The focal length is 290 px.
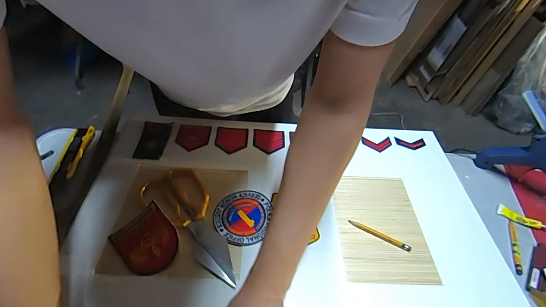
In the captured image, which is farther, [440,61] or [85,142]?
[440,61]

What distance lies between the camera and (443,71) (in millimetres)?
1940

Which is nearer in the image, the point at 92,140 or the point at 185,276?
the point at 185,276

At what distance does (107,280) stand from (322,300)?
44.2cm

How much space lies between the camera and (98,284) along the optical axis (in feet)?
1.255

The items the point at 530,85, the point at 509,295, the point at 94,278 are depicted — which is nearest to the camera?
the point at 94,278

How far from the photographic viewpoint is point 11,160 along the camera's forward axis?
272 millimetres

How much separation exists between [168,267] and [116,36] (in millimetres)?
303

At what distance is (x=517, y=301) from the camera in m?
0.424

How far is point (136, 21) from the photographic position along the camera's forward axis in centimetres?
23.0

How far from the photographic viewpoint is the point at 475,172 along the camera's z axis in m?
0.581

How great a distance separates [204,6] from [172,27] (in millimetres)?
35

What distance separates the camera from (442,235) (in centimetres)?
55.4

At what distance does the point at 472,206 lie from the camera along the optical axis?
20.61 inches

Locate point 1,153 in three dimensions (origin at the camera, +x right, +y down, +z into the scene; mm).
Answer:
(-248, 0, 266)

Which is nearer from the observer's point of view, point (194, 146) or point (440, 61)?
point (194, 146)

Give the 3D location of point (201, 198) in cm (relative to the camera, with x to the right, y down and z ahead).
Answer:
(-11.7, 7.5, 47.7)

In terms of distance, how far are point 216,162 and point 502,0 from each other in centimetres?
196.3

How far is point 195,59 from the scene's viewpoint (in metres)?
0.281

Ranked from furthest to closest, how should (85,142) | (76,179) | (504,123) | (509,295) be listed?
(504,123), (85,142), (76,179), (509,295)

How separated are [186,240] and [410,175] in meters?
0.499

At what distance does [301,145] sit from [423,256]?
0.916ft

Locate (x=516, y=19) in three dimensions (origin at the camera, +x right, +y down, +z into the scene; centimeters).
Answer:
(136.0, -74.8, 162.4)
